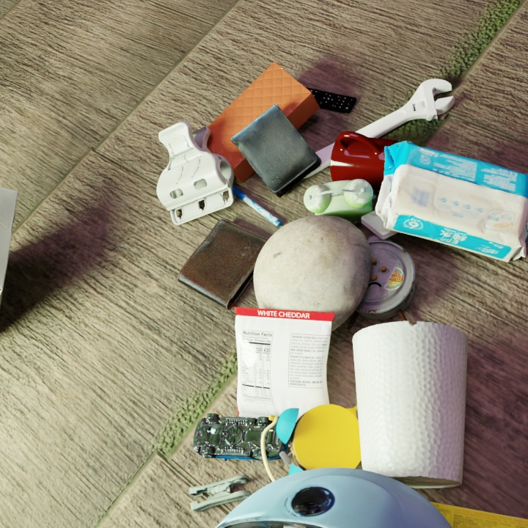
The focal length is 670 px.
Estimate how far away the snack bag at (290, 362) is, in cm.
83.6
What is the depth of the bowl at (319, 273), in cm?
87.1
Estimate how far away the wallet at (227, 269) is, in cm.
97.8
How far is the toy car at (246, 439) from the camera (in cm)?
82.9
